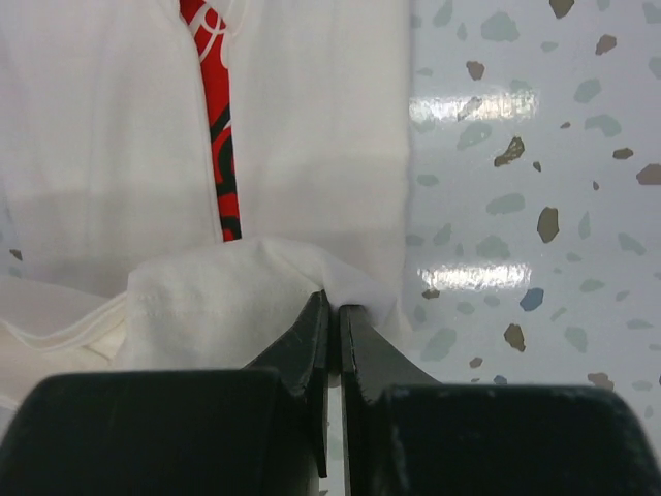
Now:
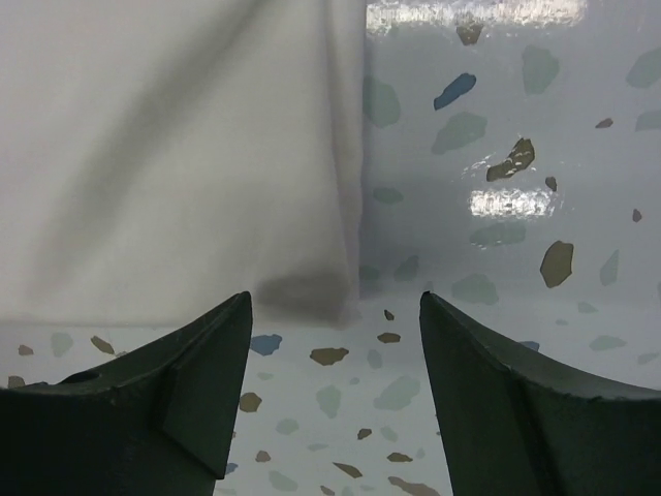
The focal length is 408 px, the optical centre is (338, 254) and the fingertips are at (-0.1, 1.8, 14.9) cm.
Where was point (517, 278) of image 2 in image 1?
[522, 237]
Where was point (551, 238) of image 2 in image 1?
[541, 205]
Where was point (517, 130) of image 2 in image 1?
[512, 132]
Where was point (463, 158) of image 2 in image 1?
[477, 152]
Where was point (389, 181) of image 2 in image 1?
[429, 169]
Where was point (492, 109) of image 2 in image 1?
[494, 118]
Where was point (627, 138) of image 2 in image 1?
[581, 135]
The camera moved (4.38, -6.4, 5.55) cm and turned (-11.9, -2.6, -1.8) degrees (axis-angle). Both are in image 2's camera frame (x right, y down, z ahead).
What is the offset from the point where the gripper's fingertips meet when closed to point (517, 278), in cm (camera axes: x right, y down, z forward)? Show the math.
Match in image 1: (522, 237)
Lens distortion: small
Corrected for the turn = (522, 237) rotated by (11.9, 2.6, 1.8) degrees = (553, 155)
Parallax in y = 155 - 278 = -123 px
Pixels from centre = 155 - 254 = -99 px
Depth = (focal length × move down - pixels from centre × move ahead) / parallax = (408 × (-6.4) - (-99) × 5.55) / (-123) = (-2611.2 - (-549.45)) / (-123) = -2061.75 / (-123) = 16.8 cm
Right of the camera = (x - centre x) × depth / focal length = (517 - 338) × 16.8 / 408 = 7.4 cm
Down from the camera = (y - centre y) × depth / focal length = (278 - 254) × 16.8 / 408 = 1.0 cm
Offset = (right, down, depth) - fingertips = (7.4, 1.0, 16.8) - (-0.1, 1.8, 14.9) = (7.5, -0.8, 1.9) cm
Is that point where the fingertips would close? no
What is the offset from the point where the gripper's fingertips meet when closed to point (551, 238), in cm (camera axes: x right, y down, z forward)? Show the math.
Match in image 1: (541, 205)
Lens distortion: small
Corrected for the turn = (541, 205) rotated by (11.9, 2.6, 1.8) degrees = (578, 120)
Parallax in y = 120 - 238 = -118 px
Pixels from centre = 120 - 254 = -134 px
Depth = (focal length × move down - pixels from centre × move ahead) / parallax = (408 × (-6.4) - (-134) × 5.55) / (-118) = (-2611.2 - (-743.7)) / (-118) = -1867.5 / (-118) = 15.8 cm
Right of the camera = (x - centre x) × depth / focal length = (551 - 338) × 15.8 / 408 = 8.2 cm
Down from the camera = (y - centre y) × depth / focal length = (238 - 254) × 15.8 / 408 = -0.6 cm
Offset = (right, down, depth) - fingertips = (8.2, -0.6, 15.8) - (-0.1, 1.8, 14.9) = (8.3, -2.4, 0.9) cm
Is that point where the fingertips would close? no
